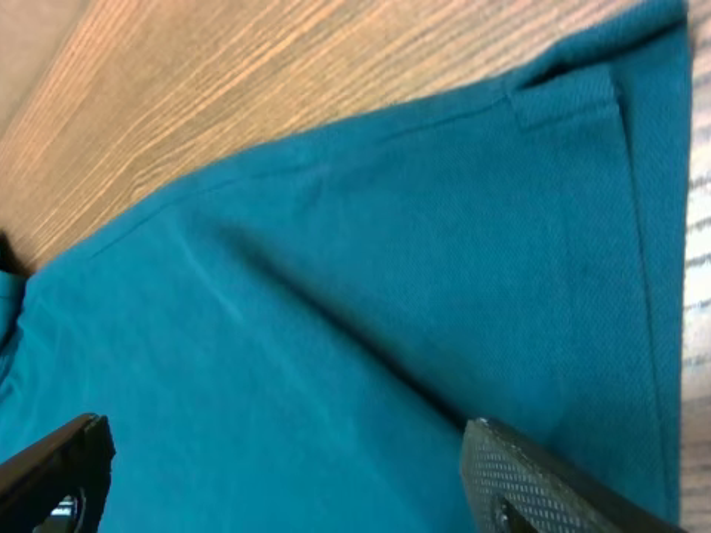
[request] Do you need to move left to be aligned with the cloth at (x=403, y=276)?
[reply] nope
[request] If I'm looking through this camera, how far away is the cloth at (x=403, y=276), in cm?
[reply] 17.2 centimetres
